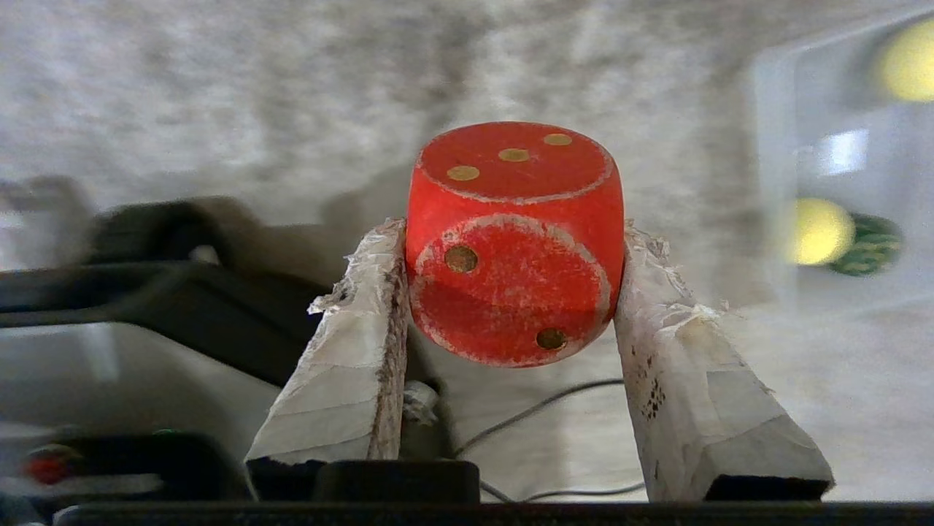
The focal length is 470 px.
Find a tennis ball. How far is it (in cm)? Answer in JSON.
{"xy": [818, 231], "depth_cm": 44.0}
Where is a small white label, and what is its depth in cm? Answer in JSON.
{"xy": [843, 150], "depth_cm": 45.0}
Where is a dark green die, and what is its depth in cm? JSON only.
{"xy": [873, 245], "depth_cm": 45.1}
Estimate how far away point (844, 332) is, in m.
0.534
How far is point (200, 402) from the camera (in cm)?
30.3
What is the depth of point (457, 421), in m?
0.611
